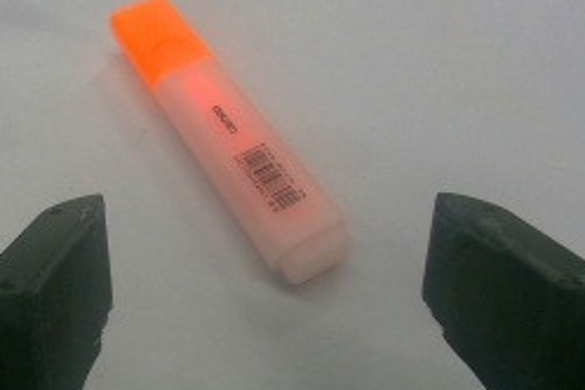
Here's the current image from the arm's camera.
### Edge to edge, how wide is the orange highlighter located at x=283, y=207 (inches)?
approximately 0.9 in

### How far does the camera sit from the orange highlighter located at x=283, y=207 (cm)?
approximately 14.0 cm

